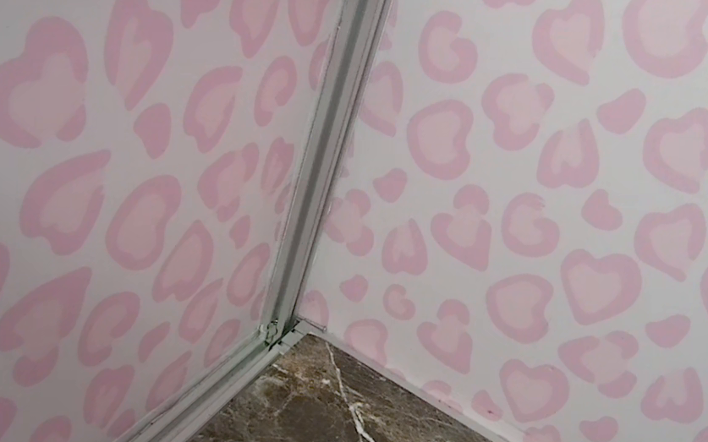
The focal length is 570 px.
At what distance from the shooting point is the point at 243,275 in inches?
23.22

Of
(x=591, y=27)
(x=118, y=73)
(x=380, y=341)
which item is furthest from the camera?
(x=380, y=341)

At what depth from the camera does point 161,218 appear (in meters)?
0.435

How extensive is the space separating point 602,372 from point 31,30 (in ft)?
1.749

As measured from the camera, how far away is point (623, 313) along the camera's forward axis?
0.532m

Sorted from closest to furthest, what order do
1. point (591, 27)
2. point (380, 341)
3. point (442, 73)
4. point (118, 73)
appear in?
point (118, 73) → point (591, 27) → point (442, 73) → point (380, 341)

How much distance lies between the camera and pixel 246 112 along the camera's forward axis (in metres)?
0.478

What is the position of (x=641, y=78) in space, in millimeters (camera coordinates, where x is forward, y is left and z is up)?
(484, -241, 109)

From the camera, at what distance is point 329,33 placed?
0.541 m

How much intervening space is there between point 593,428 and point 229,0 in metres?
0.506

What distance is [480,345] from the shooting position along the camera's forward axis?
60.2cm

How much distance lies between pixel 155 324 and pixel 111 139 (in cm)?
18.1

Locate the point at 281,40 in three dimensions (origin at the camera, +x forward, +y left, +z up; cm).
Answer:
(48.1, 5.8, 13.3)

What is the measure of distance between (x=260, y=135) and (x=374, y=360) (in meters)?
0.271

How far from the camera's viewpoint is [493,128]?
1.784 feet

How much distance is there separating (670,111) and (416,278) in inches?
11.00

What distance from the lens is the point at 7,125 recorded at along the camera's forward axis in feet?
0.972

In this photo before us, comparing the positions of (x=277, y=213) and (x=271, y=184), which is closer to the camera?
(x=271, y=184)

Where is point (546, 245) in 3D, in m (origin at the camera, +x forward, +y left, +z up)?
(0.548, -0.188, -0.025)

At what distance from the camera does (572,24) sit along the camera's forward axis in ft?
1.629

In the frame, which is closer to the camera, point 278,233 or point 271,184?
point 271,184

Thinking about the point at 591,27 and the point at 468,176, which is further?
the point at 468,176

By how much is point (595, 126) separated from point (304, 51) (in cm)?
26.3
